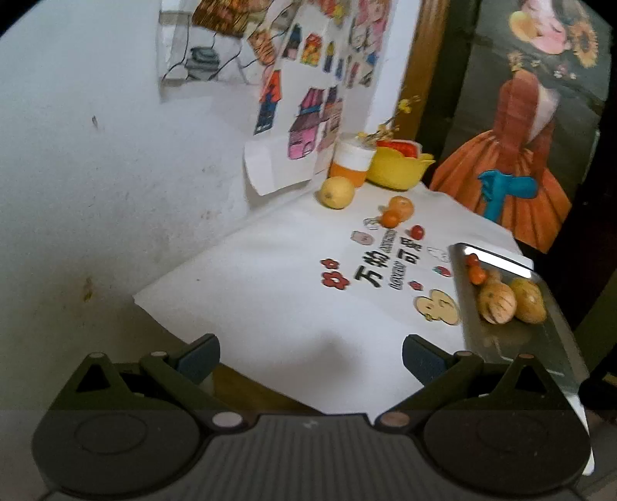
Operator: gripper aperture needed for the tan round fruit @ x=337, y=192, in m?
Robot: Looks like 0.055 metres.
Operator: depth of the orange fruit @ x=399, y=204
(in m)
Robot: 0.478 metres, roughly.
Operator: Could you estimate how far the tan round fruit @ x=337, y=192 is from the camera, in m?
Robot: I'd estimate 0.446 metres.
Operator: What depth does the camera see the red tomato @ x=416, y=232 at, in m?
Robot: Looks like 0.443 metres.
